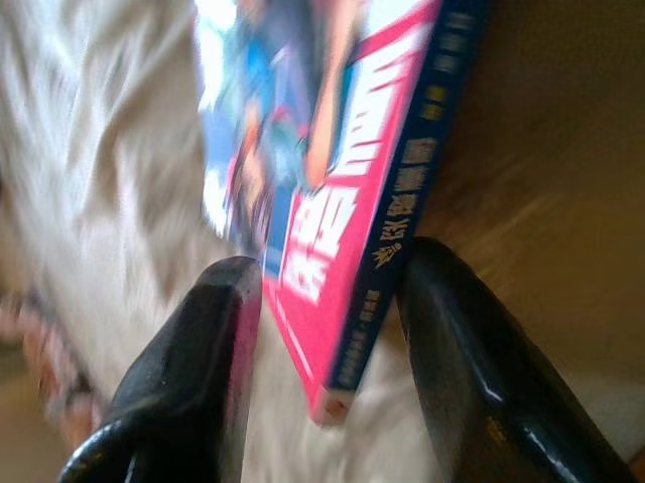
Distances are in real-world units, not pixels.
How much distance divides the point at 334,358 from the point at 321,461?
112 millimetres

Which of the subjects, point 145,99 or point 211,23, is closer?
point 211,23

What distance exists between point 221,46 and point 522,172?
12.1 centimetres

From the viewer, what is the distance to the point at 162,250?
0.25 meters

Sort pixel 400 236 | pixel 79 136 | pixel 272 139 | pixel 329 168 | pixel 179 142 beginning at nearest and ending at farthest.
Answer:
pixel 400 236, pixel 329 168, pixel 272 139, pixel 179 142, pixel 79 136

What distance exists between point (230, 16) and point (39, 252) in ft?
2.71

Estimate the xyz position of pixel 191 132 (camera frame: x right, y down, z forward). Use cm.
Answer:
(-6.2, -5.1, 19.2)

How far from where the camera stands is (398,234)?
0.278 feet

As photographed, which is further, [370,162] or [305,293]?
[305,293]

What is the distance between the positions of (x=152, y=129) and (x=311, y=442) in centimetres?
17.9

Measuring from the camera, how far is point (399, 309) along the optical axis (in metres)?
0.10

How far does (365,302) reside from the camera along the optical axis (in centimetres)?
9.5

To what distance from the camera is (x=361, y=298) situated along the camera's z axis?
0.10 m

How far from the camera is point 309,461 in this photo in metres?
0.20

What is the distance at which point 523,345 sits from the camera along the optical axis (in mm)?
63

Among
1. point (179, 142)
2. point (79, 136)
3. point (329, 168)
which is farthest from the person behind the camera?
point (79, 136)

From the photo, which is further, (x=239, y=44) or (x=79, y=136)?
(x=79, y=136)

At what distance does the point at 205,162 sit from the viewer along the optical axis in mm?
193

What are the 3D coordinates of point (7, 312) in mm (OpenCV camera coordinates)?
(-727, 169, 930)

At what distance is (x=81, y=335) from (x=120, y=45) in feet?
2.29

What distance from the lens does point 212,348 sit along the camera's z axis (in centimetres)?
6.2

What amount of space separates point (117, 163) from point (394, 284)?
222 millimetres

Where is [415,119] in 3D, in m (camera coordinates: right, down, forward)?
(0.017, -0.022, 0.074)
